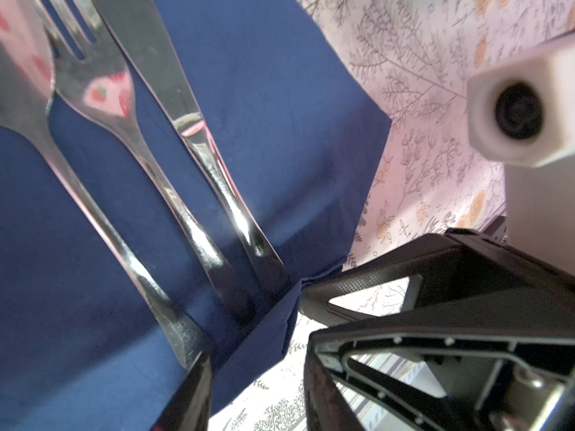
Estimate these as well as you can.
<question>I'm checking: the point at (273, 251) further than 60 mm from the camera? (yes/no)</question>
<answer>yes</answer>
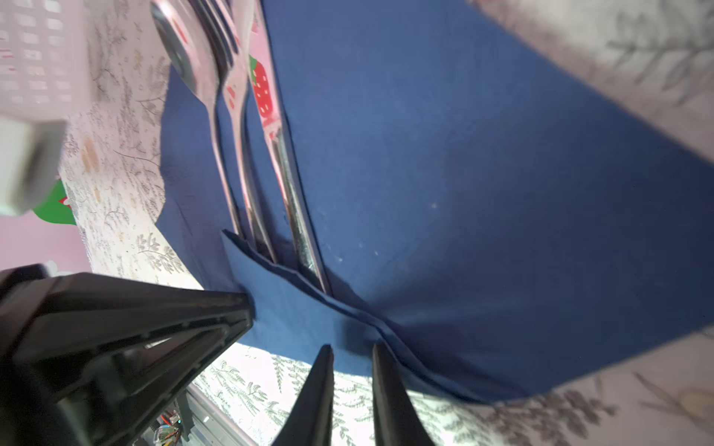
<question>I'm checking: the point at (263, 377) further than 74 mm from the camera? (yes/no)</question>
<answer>yes</answer>
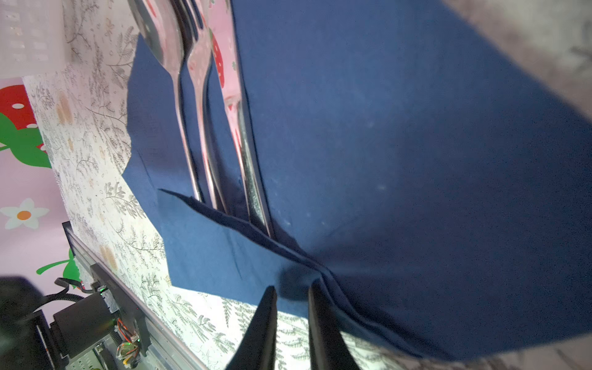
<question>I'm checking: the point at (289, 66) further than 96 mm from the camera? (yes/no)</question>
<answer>no</answer>
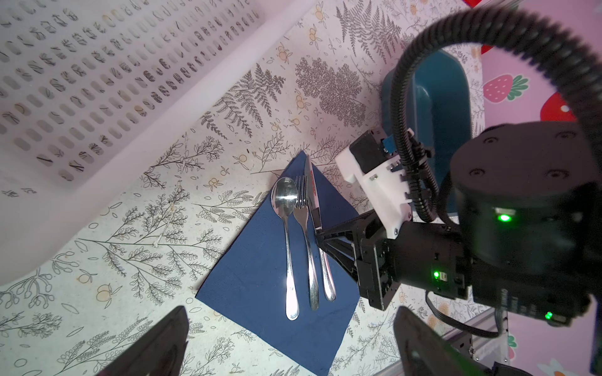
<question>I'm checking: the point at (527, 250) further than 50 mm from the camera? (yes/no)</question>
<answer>yes</answer>
